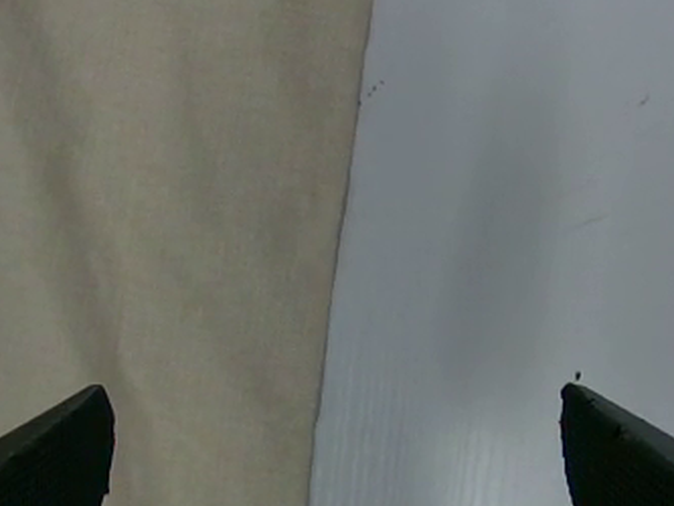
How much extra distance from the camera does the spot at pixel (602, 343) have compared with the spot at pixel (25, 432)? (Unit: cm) 18.7 centimetres
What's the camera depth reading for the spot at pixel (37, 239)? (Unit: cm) 31.8 centimetres
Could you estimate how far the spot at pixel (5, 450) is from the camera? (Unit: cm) 10.8 centimetres
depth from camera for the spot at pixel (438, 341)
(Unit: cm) 30.5 centimetres
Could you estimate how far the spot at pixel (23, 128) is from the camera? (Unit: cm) 31.9 centimetres
